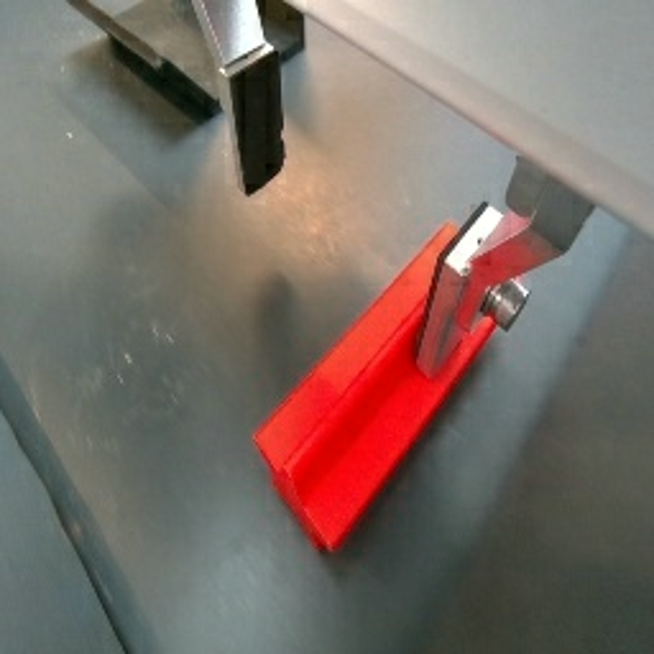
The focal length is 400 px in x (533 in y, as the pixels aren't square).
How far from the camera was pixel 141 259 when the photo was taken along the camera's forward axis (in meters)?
0.186

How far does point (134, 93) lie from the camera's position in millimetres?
248

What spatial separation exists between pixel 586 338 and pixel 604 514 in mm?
64

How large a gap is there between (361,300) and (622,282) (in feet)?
0.337

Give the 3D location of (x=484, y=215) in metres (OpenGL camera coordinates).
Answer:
(0.048, 0.024, -0.116)

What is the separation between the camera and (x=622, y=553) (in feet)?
0.297

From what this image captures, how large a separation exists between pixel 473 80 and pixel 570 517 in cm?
8.9

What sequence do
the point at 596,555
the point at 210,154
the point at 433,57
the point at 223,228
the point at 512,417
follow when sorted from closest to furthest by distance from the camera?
the point at 433,57 → the point at 596,555 → the point at 512,417 → the point at 223,228 → the point at 210,154

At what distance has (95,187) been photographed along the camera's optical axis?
0.686 feet

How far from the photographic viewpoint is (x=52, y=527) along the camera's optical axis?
121mm

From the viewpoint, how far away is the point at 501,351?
0.517ft

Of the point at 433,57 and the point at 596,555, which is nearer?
the point at 433,57

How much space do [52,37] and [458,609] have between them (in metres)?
0.359

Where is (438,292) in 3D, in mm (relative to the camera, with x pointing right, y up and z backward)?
(35, 8, -118)

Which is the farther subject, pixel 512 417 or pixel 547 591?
pixel 512 417

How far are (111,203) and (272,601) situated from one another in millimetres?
166

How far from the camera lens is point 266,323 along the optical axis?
0.167 m

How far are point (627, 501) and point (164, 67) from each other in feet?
0.742

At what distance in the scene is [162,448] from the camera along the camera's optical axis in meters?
0.144

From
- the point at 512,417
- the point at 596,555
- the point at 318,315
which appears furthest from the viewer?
the point at 318,315

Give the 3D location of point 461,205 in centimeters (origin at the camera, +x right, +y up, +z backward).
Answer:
(6.9, 4.5, -19.5)

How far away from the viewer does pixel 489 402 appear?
14.8cm

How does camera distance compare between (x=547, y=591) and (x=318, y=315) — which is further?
(x=318, y=315)
